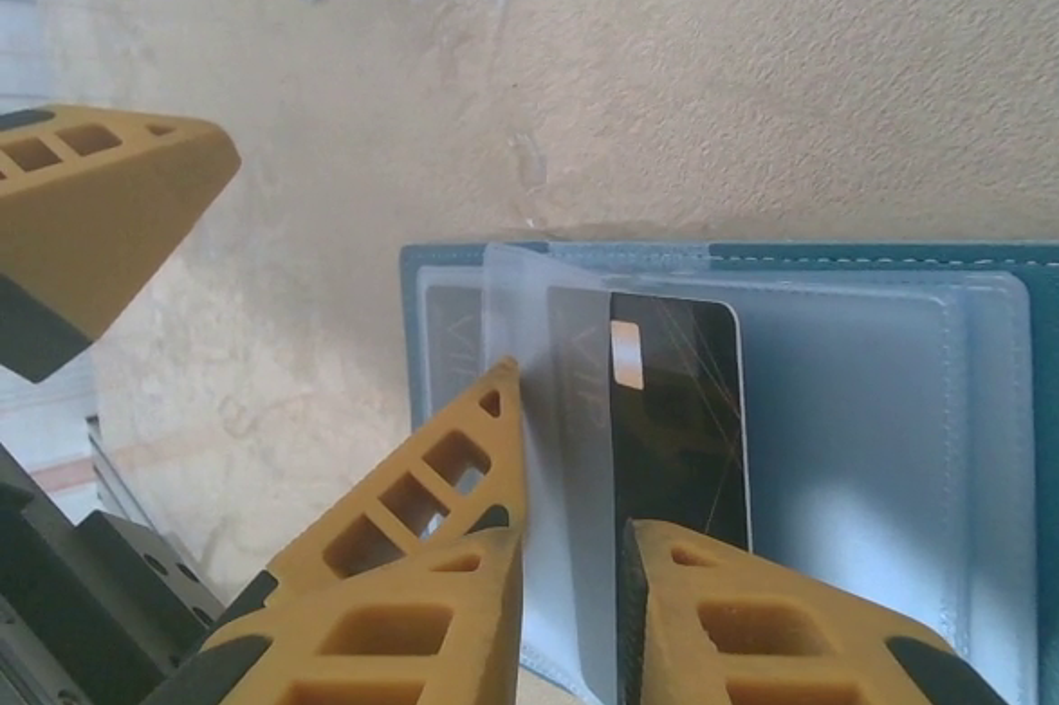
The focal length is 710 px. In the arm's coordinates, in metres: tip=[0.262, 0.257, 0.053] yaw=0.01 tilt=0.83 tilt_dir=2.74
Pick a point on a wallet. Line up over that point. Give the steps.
Wallet: pixel (944, 448)
Spot straight below the gripper: (711, 488)
Offset right in the image ≈ 0.032 m
Offset up in the image ≈ 0.015 m
Image right, in the arm's axes = (cos(yaw), sin(yaw)) = (cos(0.01), sin(0.01)) = (1.000, 0.010)
Image up, in the arm's axes = (-sin(yaw), cos(yaw)) = (-0.010, 1.000)
Move = offset right × image right + offset up × image up = 0.032 × (1.000, 0.010) + 0.015 × (-0.010, 1.000) = (0.032, 0.015) m
New position = tip + move = (0.262, 0.257) + (0.032, 0.015) = (0.294, 0.272) m
Length of the move = √(0.032² + 0.015²) = 0.035 m
Lined up before moving (within 0.02 m)? 0.035 ≥ 0.02, so no
